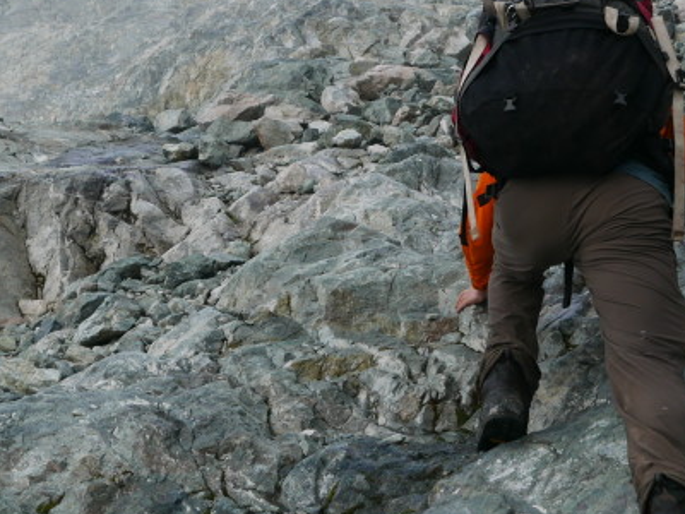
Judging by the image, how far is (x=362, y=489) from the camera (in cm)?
562

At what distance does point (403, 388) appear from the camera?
639 cm

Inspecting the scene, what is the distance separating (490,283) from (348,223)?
312 centimetres

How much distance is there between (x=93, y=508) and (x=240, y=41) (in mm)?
18436

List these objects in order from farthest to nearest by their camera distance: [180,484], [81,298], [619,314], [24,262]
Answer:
[24,262]
[81,298]
[180,484]
[619,314]

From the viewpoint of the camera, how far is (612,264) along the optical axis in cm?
469

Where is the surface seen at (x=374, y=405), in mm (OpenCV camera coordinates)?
(177, 933, 6360)

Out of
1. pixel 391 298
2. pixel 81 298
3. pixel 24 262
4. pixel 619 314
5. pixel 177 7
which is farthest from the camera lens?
pixel 177 7

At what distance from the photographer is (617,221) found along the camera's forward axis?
15.5 ft

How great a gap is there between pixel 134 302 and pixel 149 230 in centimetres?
281

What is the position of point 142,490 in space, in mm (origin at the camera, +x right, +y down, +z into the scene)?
(-1208, 1386, 5784)

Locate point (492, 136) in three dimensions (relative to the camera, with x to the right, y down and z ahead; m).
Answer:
(0.71, -0.60, 4.73)

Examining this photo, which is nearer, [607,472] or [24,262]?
[607,472]

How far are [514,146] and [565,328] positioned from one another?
173 centimetres

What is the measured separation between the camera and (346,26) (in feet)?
74.6

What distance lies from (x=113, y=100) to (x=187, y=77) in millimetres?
3639

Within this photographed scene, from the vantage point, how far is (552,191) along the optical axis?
4839 mm

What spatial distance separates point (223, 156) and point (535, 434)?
28.6ft

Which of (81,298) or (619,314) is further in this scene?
(81,298)

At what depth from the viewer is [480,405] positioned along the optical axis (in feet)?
18.5

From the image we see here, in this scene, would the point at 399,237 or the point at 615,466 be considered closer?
the point at 615,466

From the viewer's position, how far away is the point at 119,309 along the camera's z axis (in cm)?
859

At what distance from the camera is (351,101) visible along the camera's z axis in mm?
14573
